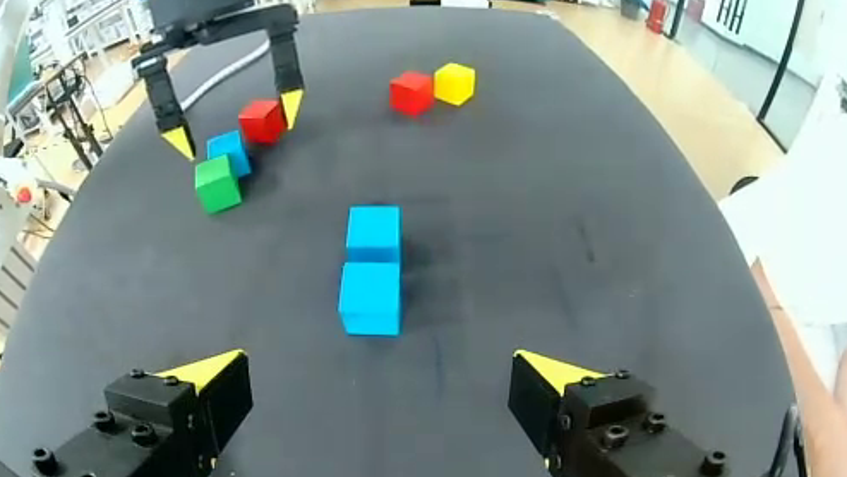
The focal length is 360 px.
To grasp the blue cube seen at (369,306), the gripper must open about 0.030 m.
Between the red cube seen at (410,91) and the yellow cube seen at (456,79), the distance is 0.050 m.
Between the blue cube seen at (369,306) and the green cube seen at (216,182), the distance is 0.157 m.
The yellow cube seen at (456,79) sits 0.327 m from the camera.
